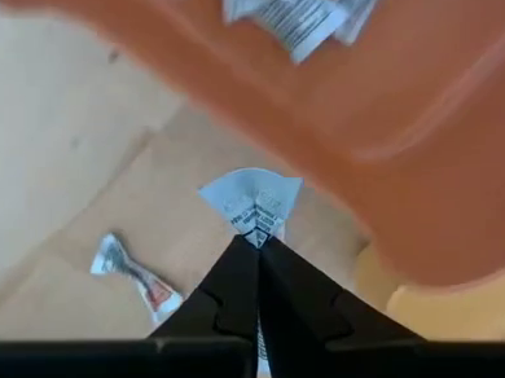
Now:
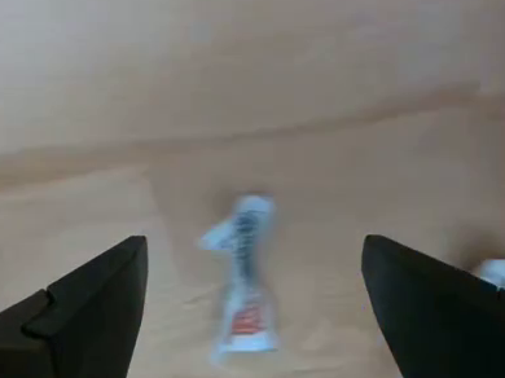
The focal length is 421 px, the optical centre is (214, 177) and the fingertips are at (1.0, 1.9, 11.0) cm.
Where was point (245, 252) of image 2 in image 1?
[122, 263]
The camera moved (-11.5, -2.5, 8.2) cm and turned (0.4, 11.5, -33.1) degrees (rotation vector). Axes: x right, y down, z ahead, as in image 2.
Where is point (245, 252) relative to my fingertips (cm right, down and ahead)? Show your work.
In image 1: (122, 263)
Lens distortion: small
Without the rotation = (122, 263) rotated by (-0.4, -11.5, 33.1) degrees = (-4, 178)
Disparity in x = -4 - 245 = -249 px
Pixels from centre = -4 - 214 = -218 px
Depth = (focal length * move right - pixels from centre * move ahead) / disparity = (421 * (-11.5) - (-218) * 8.2) / (-249) = (-4841.5 - (-1787.6)) / (-249) = -3053.9 / (-249) = 12.3 cm
Right of the camera = (x - centre x) * depth / focal length = (245 - 214) * 12.3 / 421 = 0.9 cm
Down from the camera = (y - centre y) * depth / focal length = (252 - 177) * 12.3 / 421 = 2.2 cm
From the fingertips = (right, down, depth) - fingertips = (0.9, 2.2, 12.3) - (1.0, 1.9, 11.0) = (-0.1, 0.3, 1.3) cm
Between the fingers? maybe
